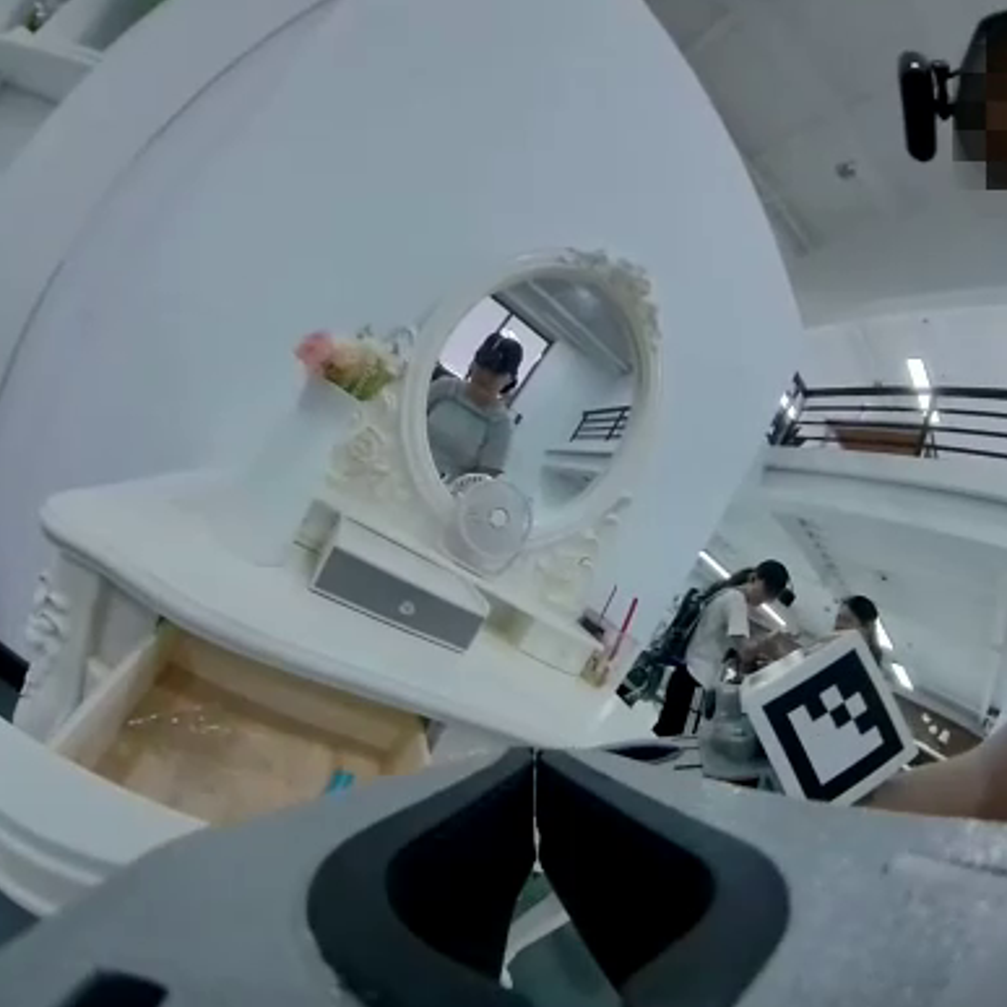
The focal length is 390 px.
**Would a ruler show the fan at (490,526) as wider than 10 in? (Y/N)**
N.

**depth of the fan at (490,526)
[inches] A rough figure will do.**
28

